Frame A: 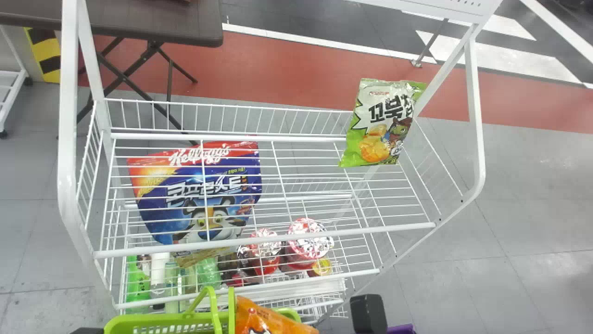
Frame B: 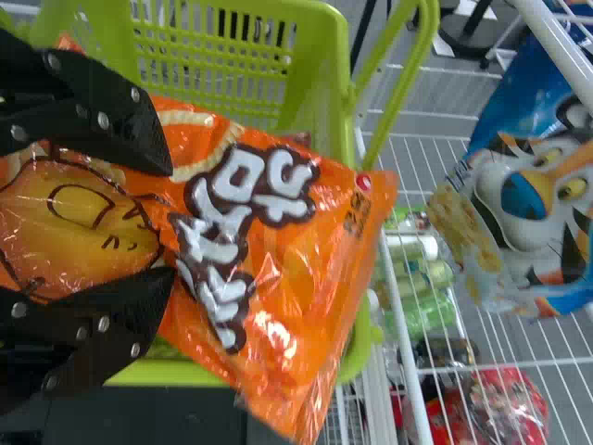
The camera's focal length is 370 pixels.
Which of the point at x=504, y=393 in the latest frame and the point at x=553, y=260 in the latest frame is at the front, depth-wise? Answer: point at x=553, y=260 in the latest frame
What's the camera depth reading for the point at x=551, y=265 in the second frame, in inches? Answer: 13.1
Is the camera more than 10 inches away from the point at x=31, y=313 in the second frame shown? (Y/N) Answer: N
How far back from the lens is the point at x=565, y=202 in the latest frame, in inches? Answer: 12.7
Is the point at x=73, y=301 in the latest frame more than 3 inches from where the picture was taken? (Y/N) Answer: Y
